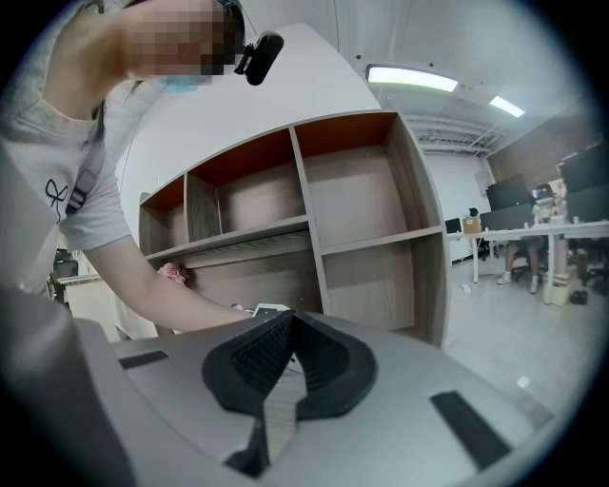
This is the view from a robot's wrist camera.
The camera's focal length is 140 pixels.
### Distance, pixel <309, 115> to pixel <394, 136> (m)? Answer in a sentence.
It comes to 0.295 m.

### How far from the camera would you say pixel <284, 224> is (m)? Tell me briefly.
Maybe 0.261 m.

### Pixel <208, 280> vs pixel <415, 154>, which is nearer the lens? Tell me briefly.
Pixel <415, 154>, by the look of it.

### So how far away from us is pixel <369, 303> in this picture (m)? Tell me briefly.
Estimated at 0.355 m.

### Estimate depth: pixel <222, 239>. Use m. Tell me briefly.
Close to 0.287 m.

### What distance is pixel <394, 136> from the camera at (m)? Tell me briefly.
0.272 m.

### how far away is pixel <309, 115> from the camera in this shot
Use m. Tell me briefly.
Maybe 0.401 m.

